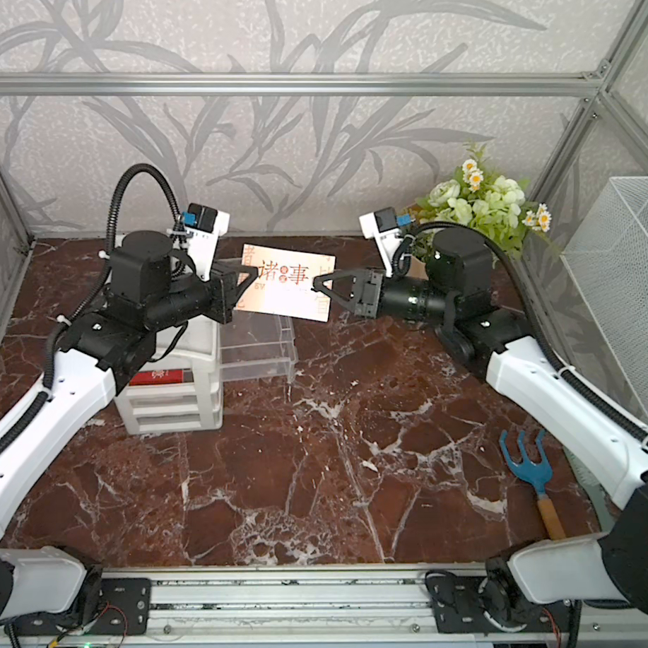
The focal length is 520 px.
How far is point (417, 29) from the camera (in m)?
0.91
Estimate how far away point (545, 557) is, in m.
0.59
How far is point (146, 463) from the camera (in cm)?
88.8
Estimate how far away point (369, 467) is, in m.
0.89
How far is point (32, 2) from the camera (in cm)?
87.0
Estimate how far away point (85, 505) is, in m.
0.85
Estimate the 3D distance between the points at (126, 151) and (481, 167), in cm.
69.3
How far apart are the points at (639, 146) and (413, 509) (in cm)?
70.8
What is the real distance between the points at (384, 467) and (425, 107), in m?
0.69
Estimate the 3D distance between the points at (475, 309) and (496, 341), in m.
0.06
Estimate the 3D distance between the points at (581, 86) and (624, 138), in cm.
13.2
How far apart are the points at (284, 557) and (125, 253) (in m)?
0.54
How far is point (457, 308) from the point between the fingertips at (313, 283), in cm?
20.0
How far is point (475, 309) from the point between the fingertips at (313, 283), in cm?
21.5
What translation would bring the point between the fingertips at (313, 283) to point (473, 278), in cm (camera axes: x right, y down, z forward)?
16.7, -0.6, -14.1
